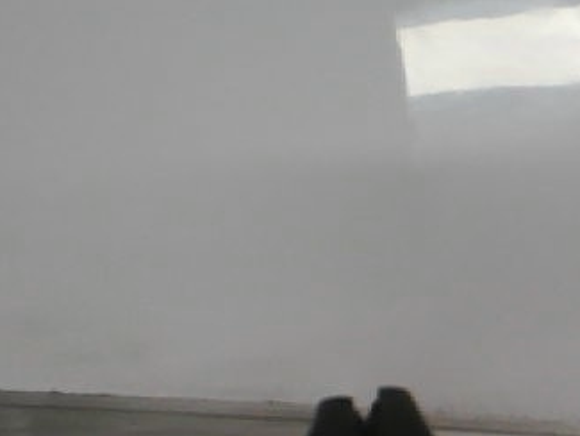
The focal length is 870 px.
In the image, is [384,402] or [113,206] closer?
[384,402]

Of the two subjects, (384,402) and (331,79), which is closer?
(384,402)

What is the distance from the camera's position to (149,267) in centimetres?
21.6

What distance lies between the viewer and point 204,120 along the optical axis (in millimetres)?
216

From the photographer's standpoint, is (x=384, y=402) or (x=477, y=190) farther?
(x=477, y=190)

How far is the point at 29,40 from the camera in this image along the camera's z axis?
0.228 m

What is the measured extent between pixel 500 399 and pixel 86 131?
0.119m

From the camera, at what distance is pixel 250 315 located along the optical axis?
210mm

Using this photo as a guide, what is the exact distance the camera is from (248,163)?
21.3 centimetres

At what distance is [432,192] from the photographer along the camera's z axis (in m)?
0.204

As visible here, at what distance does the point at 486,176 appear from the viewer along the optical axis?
0.202 metres

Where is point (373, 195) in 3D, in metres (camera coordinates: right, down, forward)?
(0.020, -0.005, 0.207)

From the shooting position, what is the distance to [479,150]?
0.665 feet

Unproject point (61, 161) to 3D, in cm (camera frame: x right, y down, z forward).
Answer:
(-5.6, -1.4, 22.3)

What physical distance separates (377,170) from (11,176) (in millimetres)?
91

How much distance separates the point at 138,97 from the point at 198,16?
0.025 metres
